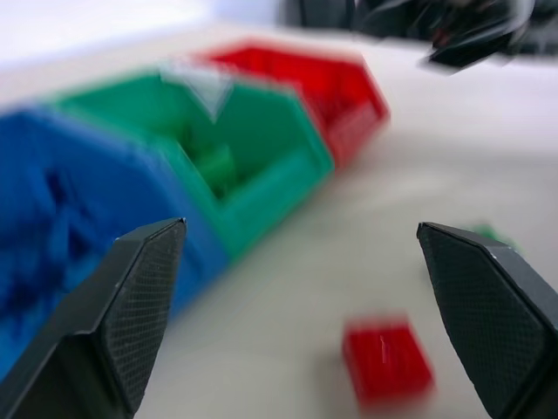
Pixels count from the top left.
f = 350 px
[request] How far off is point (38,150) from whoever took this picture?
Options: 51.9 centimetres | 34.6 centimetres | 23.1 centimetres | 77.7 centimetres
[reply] 23.1 centimetres
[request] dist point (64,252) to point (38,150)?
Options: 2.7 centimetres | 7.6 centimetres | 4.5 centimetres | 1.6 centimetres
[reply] 7.6 centimetres
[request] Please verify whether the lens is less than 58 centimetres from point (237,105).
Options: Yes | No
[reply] Yes
